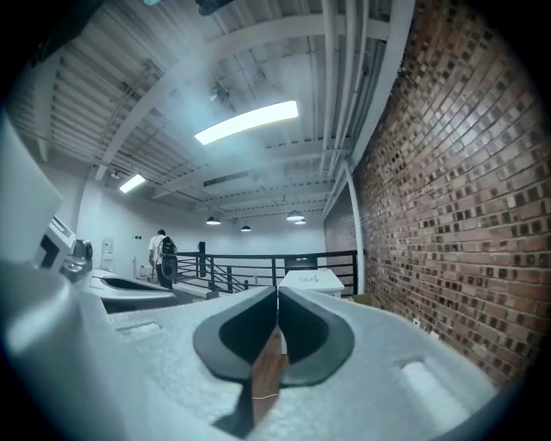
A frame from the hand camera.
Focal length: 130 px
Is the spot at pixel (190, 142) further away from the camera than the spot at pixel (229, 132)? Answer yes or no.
yes
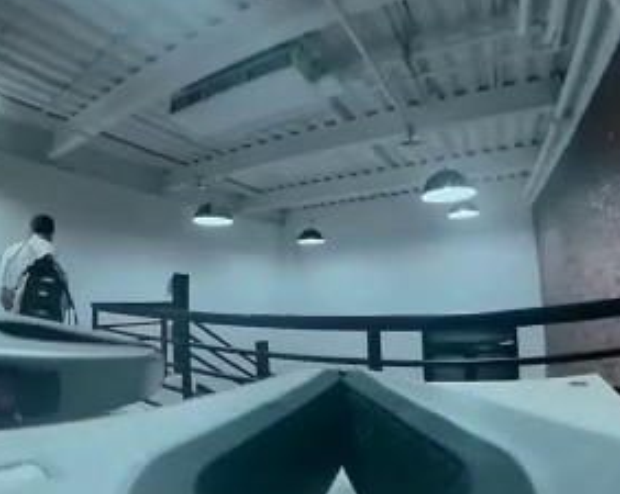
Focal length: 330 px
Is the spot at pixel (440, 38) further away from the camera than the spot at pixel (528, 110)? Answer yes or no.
no
